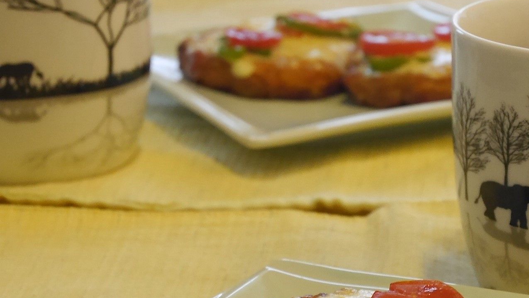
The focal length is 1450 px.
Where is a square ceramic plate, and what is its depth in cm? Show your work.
Location: (302, 114)
Edge pixels: (176, 99), (449, 20)
Span in the image = √((449 − 176)² + (99 − 20)²) = 284 px
Physical span ≈ 16.3 cm
Depth = focal length × physical span ÷ span in the image = 1450 × 16.3 ÷ 284 = 83.2 cm
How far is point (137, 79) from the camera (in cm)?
75.7
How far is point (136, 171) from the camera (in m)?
0.773
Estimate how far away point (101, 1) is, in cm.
70.8
